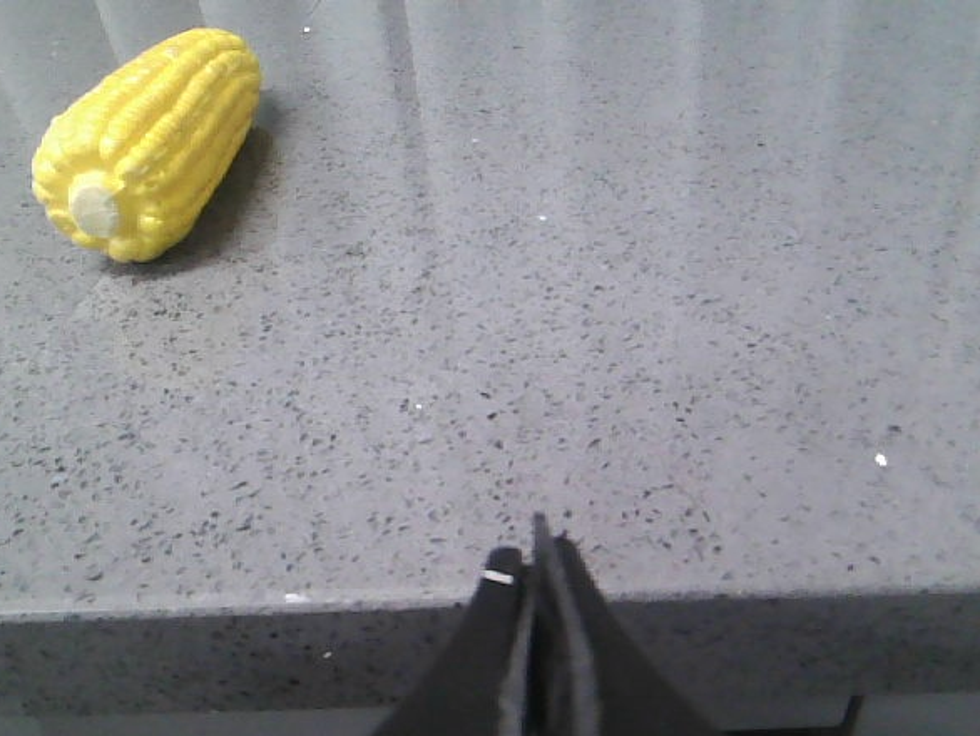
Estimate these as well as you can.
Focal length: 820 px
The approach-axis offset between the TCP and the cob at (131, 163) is 163 millimetres.
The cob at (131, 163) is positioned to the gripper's left.
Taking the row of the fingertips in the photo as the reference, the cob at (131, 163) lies above it.
